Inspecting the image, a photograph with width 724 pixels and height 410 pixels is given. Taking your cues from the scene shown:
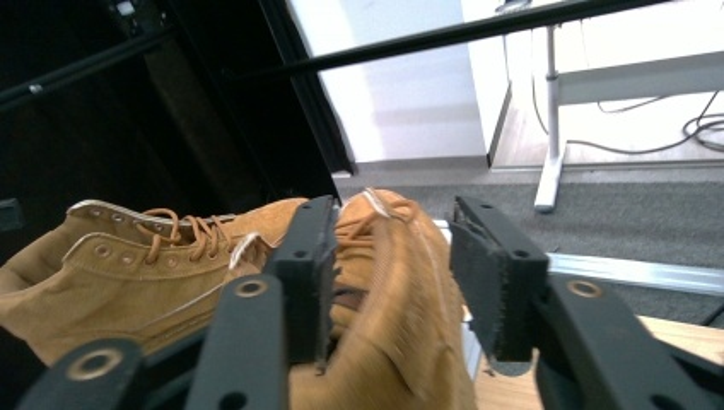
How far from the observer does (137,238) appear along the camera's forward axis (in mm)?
313

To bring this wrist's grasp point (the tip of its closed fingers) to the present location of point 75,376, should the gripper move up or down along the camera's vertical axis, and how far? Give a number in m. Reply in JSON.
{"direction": "down", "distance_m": 0.018}

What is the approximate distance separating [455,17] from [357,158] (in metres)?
0.893

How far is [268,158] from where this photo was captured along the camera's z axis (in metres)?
1.564

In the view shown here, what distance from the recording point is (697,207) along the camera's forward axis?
4.013 feet

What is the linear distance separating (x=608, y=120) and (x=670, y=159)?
0.377 meters

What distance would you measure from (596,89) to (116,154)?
1.736 meters

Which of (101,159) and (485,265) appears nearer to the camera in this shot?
(485,265)

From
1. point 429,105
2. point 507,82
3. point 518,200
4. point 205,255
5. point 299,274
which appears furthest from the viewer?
point 507,82

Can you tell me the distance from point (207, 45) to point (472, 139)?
115.0 cm

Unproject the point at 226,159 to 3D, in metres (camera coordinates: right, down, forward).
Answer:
(-0.544, -0.180, 1.496)

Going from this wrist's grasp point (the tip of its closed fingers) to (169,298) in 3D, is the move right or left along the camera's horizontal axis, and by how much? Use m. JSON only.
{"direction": "left", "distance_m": 0.160}

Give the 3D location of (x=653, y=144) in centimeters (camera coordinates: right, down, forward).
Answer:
(120.7, -24.7, 152.1)

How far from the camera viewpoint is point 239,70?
1.368 metres

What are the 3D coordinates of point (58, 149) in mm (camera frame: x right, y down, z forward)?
(-875, -159, 1066)

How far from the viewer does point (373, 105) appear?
1.787 m

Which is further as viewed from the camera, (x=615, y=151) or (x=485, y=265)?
(x=615, y=151)

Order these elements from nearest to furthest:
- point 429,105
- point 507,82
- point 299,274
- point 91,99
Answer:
point 299,274 < point 91,99 < point 429,105 < point 507,82

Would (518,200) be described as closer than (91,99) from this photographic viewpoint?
No

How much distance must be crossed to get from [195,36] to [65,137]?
0.509 meters

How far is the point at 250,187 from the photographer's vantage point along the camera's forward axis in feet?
5.207

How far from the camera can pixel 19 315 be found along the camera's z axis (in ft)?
0.824

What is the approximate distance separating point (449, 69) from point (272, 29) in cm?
71.9

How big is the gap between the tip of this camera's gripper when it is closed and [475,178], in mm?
1690

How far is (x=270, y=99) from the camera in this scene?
140.6 centimetres

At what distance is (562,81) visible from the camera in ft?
4.688

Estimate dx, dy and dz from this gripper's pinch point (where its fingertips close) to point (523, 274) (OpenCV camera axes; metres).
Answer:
(0.023, 0.007, -0.039)
